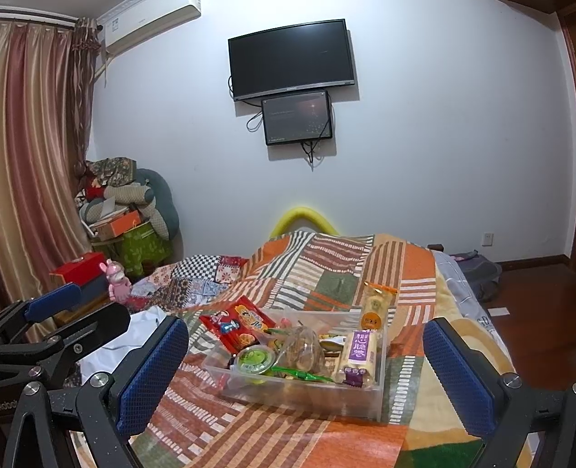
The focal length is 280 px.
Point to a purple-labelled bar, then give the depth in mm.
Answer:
(360, 351), 324 mm

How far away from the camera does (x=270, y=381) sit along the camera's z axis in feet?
1.065

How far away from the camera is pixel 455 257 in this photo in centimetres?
156.6

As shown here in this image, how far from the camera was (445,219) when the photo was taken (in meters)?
1.599

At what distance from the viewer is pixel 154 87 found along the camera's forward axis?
167.5 centimetres

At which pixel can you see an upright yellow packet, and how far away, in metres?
[375, 305], 0.395 metres

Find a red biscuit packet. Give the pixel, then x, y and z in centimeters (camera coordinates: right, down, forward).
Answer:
(242, 323), at (-7.4, 14.3, 43.0)

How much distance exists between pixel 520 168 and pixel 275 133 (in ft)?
5.354

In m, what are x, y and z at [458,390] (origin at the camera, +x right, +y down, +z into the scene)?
(0.061, 0.056, 0.075)

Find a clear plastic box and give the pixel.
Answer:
[358,401]

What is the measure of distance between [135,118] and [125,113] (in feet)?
0.402

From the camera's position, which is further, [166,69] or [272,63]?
[166,69]

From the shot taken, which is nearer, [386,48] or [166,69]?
[386,48]

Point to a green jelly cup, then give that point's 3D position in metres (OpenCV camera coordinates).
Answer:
(257,358), at (-0.044, 0.171, 0.358)

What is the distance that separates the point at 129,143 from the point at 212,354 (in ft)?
6.637

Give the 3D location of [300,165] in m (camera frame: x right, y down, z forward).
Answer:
(0.072, -0.416, 1.674)

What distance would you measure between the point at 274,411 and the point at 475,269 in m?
1.494

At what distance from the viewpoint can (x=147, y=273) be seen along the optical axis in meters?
1.357

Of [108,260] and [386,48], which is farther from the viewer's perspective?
[386,48]

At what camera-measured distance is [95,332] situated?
0.376ft

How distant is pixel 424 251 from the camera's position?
31.59 inches

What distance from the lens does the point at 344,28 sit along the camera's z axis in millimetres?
1297
